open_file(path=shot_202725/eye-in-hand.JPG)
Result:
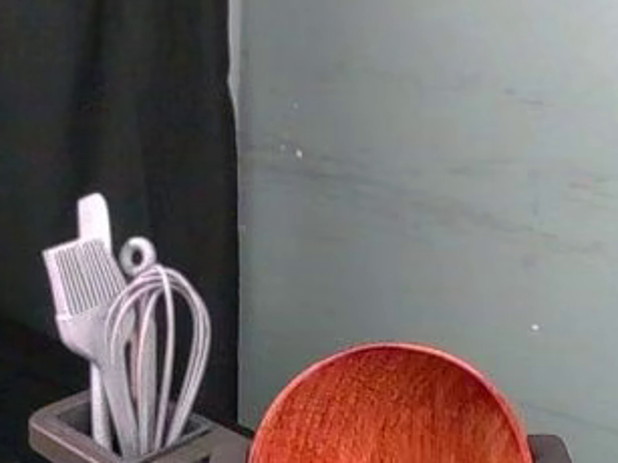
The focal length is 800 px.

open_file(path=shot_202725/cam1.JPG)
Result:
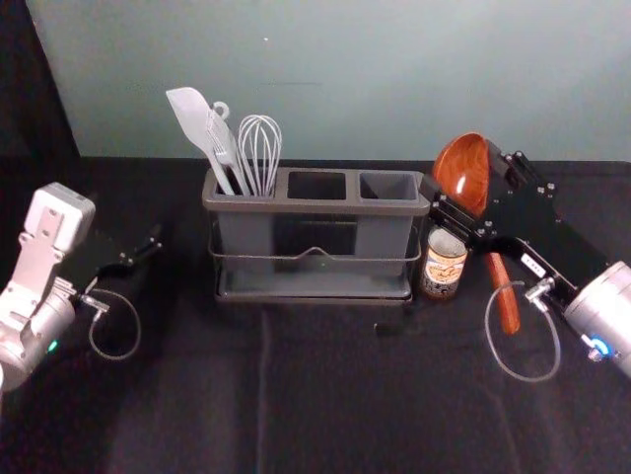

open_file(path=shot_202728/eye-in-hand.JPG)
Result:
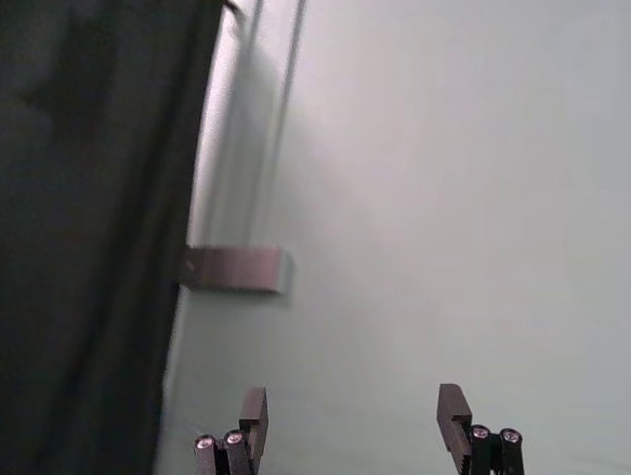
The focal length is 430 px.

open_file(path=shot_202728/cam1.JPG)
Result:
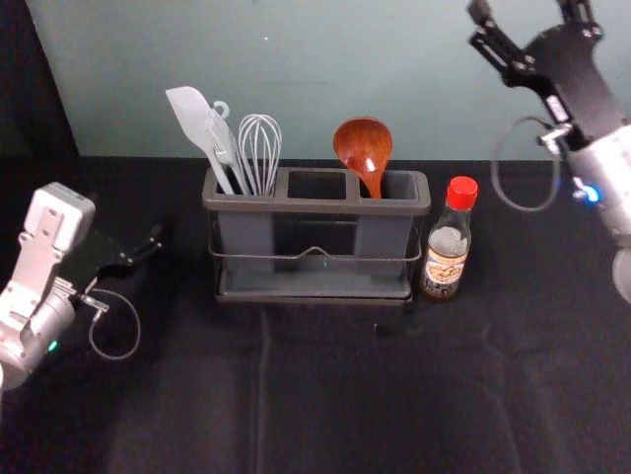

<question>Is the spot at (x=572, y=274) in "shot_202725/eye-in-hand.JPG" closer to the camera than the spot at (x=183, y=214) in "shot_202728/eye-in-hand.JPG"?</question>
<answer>Yes.</answer>
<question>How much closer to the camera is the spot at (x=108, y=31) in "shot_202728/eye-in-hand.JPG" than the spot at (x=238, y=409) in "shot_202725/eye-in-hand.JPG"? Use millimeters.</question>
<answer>241</answer>
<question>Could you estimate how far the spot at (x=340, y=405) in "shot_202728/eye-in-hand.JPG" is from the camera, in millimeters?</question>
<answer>727</answer>
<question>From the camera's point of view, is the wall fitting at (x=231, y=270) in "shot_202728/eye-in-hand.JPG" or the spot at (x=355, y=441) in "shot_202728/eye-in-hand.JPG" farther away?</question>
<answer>wall fitting at (x=231, y=270) in "shot_202728/eye-in-hand.JPG"</answer>
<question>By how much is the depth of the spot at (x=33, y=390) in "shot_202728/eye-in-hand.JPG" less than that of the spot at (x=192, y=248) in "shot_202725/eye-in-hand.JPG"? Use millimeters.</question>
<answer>247</answer>
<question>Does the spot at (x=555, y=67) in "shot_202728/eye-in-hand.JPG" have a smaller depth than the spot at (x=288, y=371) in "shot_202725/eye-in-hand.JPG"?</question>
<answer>Yes.</answer>
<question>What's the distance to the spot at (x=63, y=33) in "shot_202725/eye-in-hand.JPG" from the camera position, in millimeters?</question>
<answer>898</answer>
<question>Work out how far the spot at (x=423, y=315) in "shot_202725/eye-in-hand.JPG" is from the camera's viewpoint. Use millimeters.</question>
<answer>924</answer>
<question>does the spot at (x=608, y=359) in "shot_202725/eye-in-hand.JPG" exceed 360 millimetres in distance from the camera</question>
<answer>Yes.</answer>
